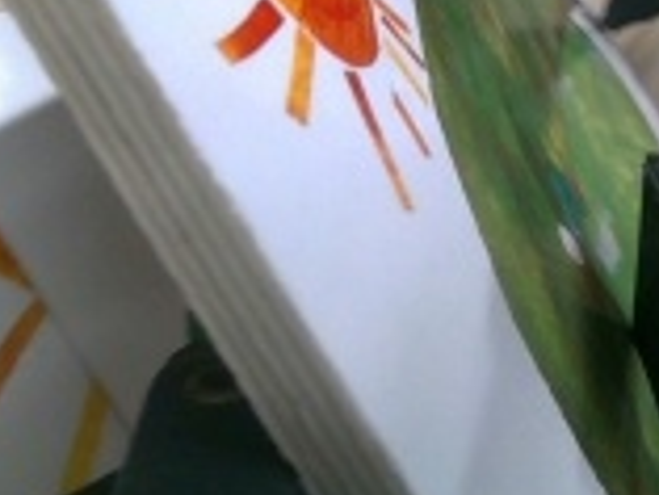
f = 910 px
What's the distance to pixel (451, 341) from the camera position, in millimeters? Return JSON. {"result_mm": 73}
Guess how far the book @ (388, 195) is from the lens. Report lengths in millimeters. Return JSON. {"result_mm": 74}
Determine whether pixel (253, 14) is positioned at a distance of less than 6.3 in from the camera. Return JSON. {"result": true}
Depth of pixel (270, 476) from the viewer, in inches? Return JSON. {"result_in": 2.5}
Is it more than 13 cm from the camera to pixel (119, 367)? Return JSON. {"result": false}
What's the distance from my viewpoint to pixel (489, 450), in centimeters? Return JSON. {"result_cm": 7.1}
